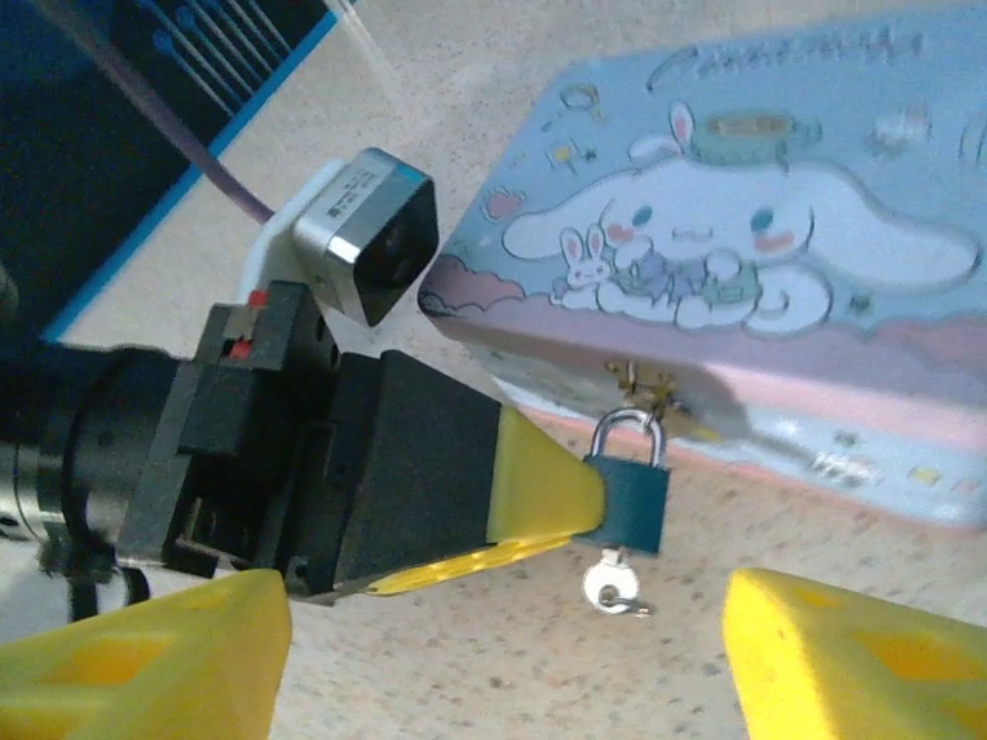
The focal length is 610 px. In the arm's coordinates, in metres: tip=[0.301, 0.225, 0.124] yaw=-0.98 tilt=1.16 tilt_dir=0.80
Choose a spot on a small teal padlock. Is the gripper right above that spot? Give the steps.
Small teal padlock: at (633, 501)
Where the gripper would land: (677, 710)
Offset right in the picture ≈ 0.007 m, after correcting for the viewing angle (in raw pixels, the point is left of the landing spot)
Offset up in the picture ≈ 0.043 m
Picture right, in the arm's axes = (cos(yaw), sin(yaw)) = (cos(-0.98), sin(-0.98)) = (0.557, -0.830)
Picture up, in the arm's axes = (-sin(yaw), cos(yaw)) = (0.830, 0.557)
Move = offset right · picture right + offset up · picture up = 0.007 · (0.557, -0.830) + 0.043 · (0.830, 0.557) = (0.040, 0.018) m
Goal = tip + move = (0.301, 0.225) + (0.040, 0.018) = (0.341, 0.243) m
Length of the move = √(0.040² + 0.018²) = 0.044 m
Lined up (within 0.02 m)? 0.044 ≥ 0.02, so no
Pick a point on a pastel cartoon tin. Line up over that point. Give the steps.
Pastel cartoon tin: at (741, 232)
Where the gripper would land: (677, 710)
Offset right in the picture ≈ 0.053 m
Offset up in the picture ≈ 0.099 m
Picture right, in the arm's axes = (cos(yaw), sin(yaw)) = (cos(-0.98), sin(-0.98)) = (0.557, -0.830)
Picture up, in the arm's axes = (-sin(yaw), cos(yaw)) = (0.830, 0.557)
Move = offset right · picture right + offset up · picture up = 0.053 · (0.557, -0.830) + 0.099 · (0.830, 0.557) = (0.112, 0.011) m
Goal = tip + move = (0.301, 0.225) + (0.112, 0.011) = (0.413, 0.236) m
Length of the move = √(0.112² + 0.011²) = 0.113 m
Lined up before moving (within 0.02 m)? 0.113 ≥ 0.02, so no
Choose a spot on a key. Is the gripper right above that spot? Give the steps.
Key: at (613, 585)
Where the gripper would land: (677, 710)
Offset right in the picture ≈ -0.003 m
Offset up in the picture ≈ 0.024 m
Picture right, in the arm's axes = (cos(yaw), sin(yaw)) = (cos(-0.98), sin(-0.98)) = (0.557, -0.830)
Picture up, in the arm's axes = (-sin(yaw), cos(yaw)) = (0.830, 0.557)
Move = offset right · picture right + offset up · picture up = -0.003 · (0.557, -0.830) + 0.024 · (0.830, 0.557) = (0.018, 0.016) m
Goal = tip + move = (0.301, 0.225) + (0.018, 0.016) = (0.319, 0.241) m
Length of the move = √(0.018² + 0.016²) = 0.024 m
Lined up (within 0.02 m)? 0.024 ≥ 0.02, so no
